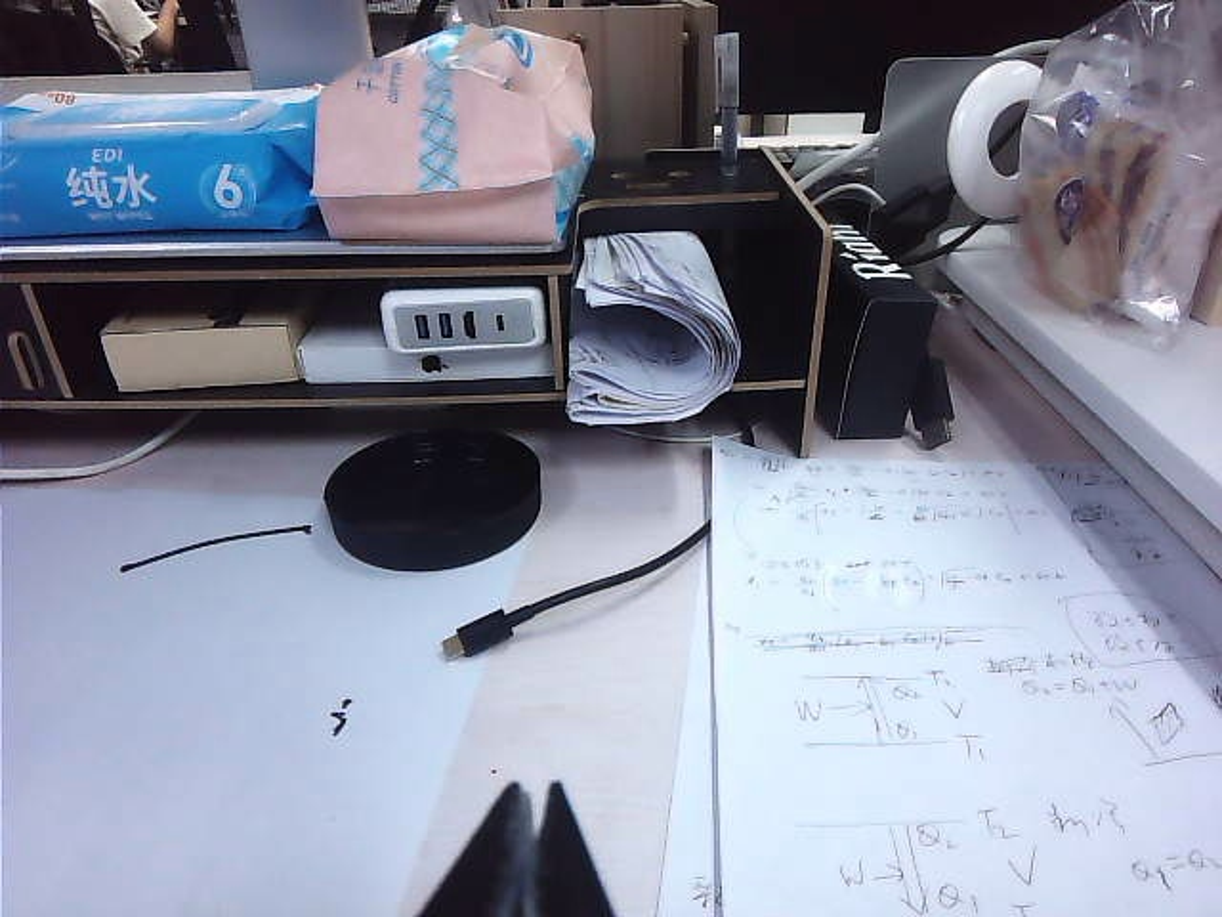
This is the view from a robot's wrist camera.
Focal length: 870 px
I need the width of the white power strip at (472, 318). 3.1 cm
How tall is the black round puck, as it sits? 1.8 cm
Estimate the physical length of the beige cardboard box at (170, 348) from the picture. 8.9 cm
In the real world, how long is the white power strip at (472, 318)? 7.6 cm
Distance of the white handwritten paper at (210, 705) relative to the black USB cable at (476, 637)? 9.6 cm
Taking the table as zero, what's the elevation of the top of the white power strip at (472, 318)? 9.0 cm
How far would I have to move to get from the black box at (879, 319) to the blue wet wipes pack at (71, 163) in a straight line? 38.2 cm
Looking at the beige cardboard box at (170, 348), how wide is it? 3.6 cm
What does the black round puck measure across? 9.7 cm
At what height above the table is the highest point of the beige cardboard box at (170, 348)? 7.5 cm
